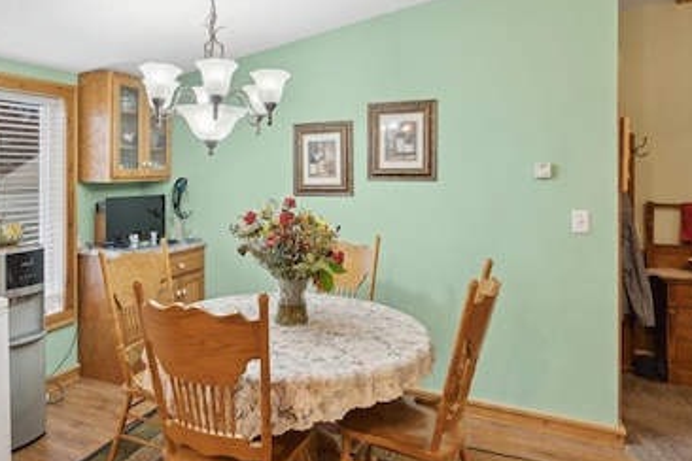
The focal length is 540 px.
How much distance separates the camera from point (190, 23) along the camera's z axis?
2.96 metres

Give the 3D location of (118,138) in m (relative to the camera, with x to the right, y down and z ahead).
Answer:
(-1.59, -0.64, 3.52)

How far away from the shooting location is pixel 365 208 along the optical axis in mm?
3713

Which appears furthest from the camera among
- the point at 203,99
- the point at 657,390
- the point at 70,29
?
the point at 657,390

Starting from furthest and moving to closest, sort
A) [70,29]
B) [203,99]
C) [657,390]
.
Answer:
[657,390] > [70,29] > [203,99]

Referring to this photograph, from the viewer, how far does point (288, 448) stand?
1966 millimetres

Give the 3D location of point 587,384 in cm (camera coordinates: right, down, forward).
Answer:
(128, 82, 337)

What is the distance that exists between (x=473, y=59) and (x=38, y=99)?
111 inches

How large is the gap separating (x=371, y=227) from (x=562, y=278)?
113cm

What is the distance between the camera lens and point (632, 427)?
11.5ft

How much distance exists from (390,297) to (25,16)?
2.73 m

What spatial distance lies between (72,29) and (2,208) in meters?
1.27

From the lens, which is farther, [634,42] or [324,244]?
[634,42]

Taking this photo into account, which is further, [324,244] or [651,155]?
[651,155]

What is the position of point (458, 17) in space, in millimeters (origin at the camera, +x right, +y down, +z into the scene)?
(672, -1320, 3377)

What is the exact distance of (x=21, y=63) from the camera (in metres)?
3.04

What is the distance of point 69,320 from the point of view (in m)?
3.50

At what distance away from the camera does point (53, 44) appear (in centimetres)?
282

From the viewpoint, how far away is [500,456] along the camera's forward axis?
3.08 meters

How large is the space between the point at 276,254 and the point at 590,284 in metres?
1.92

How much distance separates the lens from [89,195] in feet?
11.9

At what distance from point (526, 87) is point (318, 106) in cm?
131

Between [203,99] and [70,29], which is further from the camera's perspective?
[70,29]
